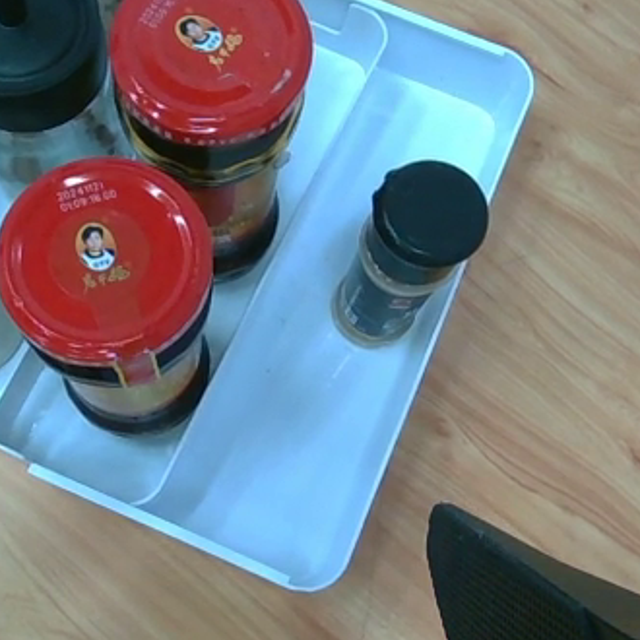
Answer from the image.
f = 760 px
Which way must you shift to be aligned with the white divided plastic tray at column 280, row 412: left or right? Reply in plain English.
I'm going with right.
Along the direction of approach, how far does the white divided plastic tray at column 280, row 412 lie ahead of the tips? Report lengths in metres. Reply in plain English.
Approximately 0.156 metres.
